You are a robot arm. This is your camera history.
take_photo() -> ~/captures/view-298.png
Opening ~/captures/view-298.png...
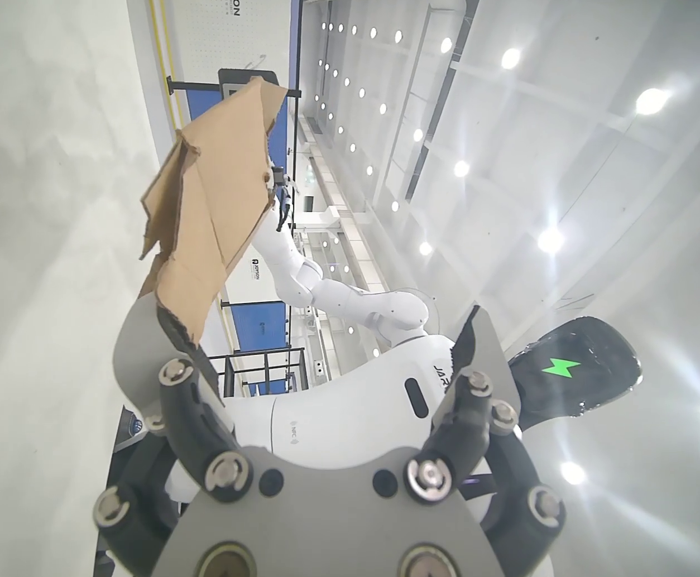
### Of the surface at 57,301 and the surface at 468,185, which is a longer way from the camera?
The surface at 468,185 sits farther back.

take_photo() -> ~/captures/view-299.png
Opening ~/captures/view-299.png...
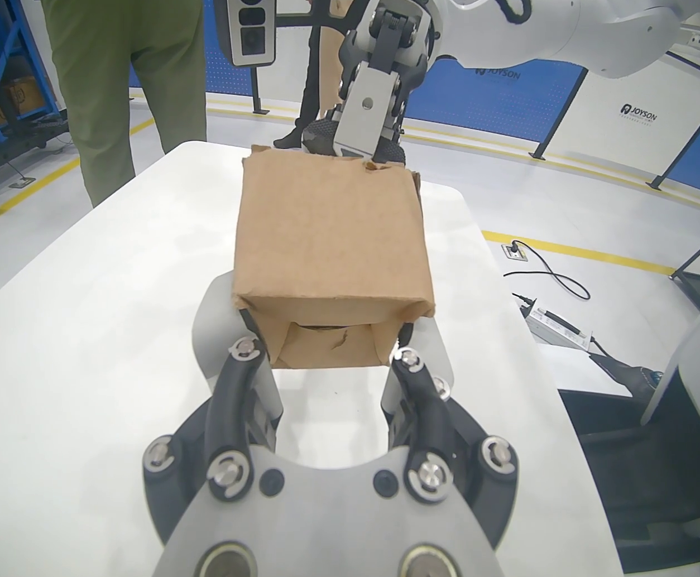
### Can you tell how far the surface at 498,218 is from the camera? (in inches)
Estimated at 74 inches.

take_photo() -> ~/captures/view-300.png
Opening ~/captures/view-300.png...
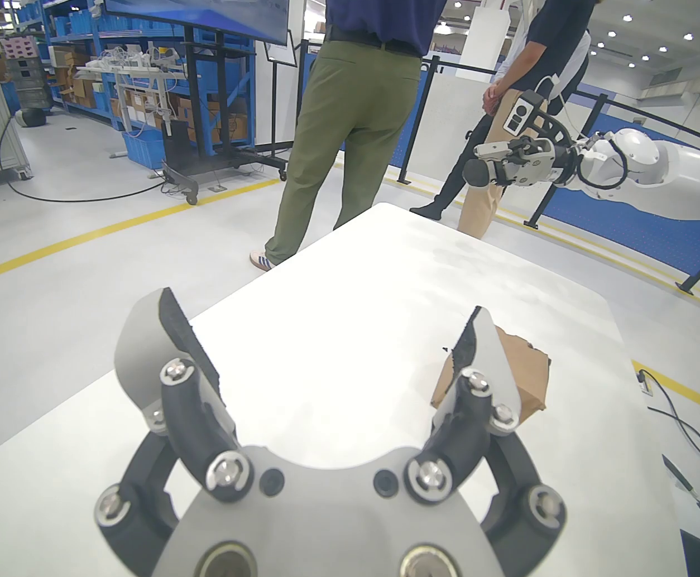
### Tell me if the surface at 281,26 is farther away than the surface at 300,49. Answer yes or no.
no

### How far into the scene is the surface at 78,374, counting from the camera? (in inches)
Looks like 31 inches.

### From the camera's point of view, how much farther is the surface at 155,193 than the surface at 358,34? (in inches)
44 inches farther.

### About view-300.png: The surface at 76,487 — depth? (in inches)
Somewhere near 6 inches.

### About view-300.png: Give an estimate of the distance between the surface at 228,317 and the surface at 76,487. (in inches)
~8 inches

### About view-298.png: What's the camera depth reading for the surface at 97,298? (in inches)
The surface at 97,298 sits about 12 inches away.

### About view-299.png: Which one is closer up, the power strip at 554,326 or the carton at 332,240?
Closer: the carton

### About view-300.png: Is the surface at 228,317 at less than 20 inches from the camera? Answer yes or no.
yes

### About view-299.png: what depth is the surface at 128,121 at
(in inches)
It's about 29 inches away.

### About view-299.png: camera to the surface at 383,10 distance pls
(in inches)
It's about 5 inches away.

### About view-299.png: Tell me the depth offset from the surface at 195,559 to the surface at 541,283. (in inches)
By about 55 inches.

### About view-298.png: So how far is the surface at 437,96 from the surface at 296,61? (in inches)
Straight line: 130 inches.

